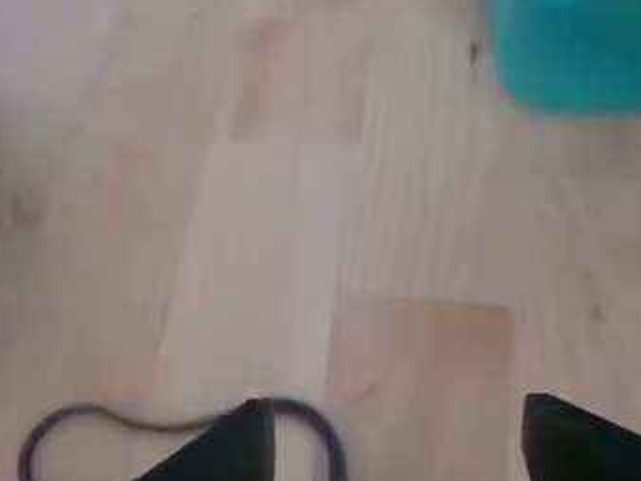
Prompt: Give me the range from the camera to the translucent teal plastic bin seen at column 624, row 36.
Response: Depth: 16.2 centimeters.

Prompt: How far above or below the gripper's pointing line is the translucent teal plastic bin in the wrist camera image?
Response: Roughly 6.8 centimeters up.

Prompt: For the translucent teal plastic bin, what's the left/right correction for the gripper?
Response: Approximately 6.6 centimeters right.

